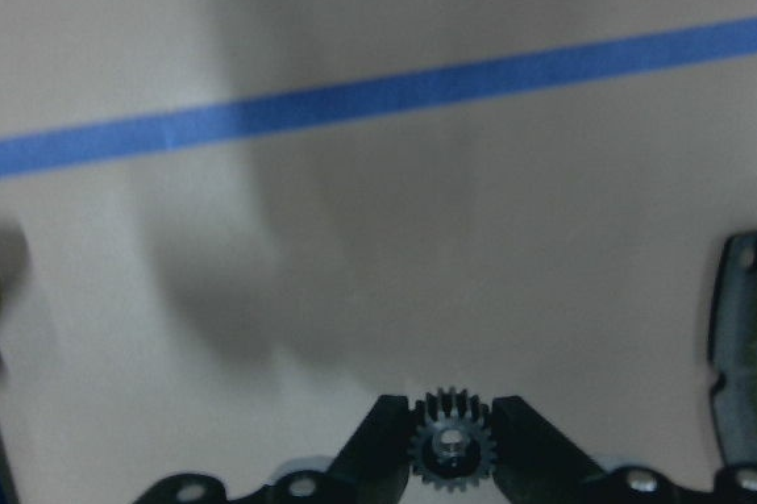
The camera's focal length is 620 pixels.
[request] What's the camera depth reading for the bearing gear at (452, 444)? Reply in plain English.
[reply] I'd say 14.2 cm.
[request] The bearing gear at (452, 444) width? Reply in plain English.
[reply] Somewhere near 1.8 cm.
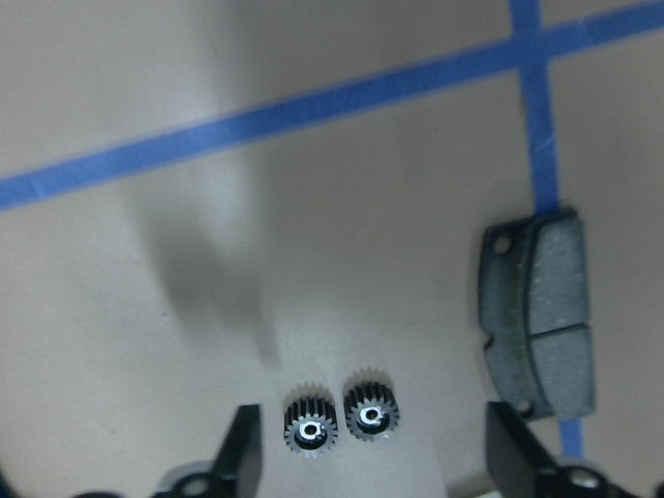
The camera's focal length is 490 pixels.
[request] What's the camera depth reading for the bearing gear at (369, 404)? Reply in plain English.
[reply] I'd say 20.2 cm.
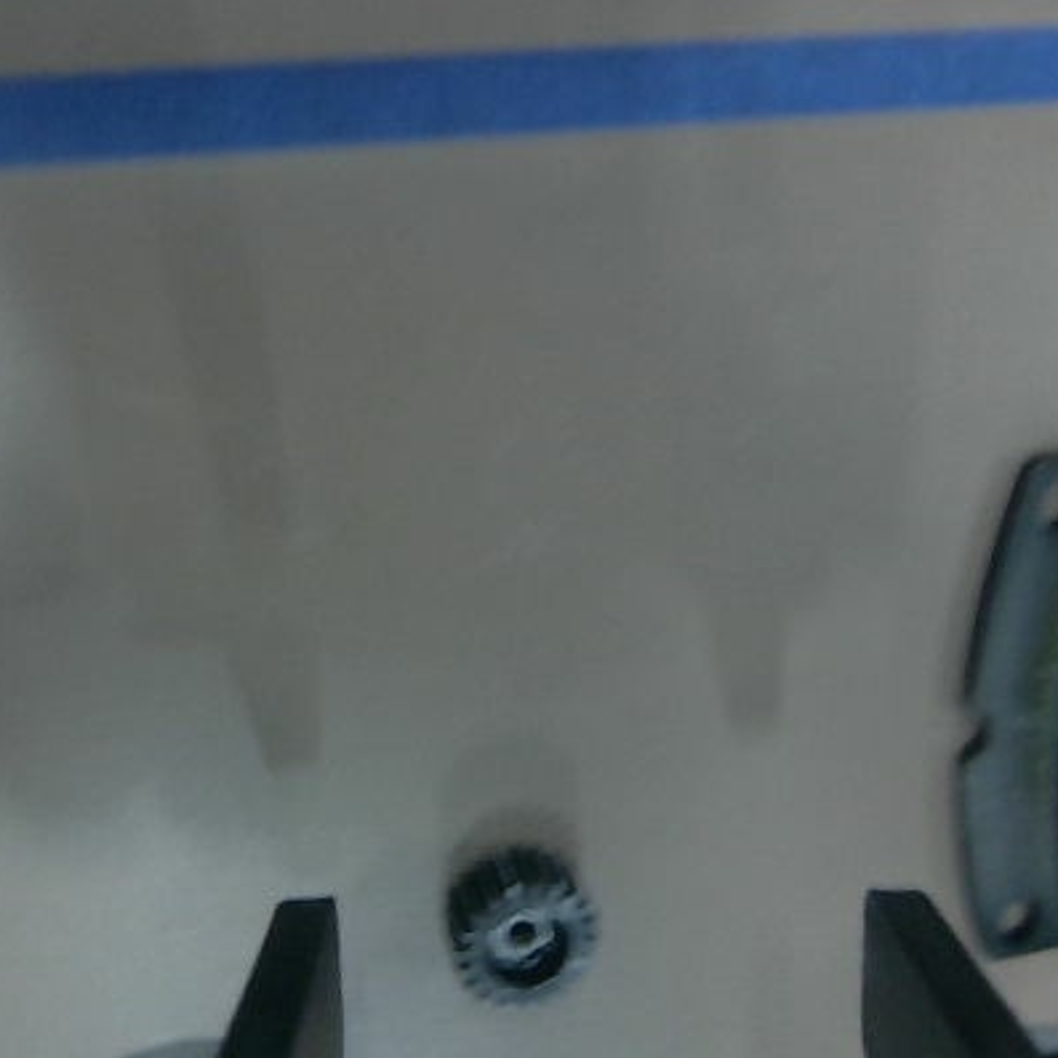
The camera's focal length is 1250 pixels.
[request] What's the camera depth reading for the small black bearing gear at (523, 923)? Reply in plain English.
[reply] I'd say 20.1 cm.
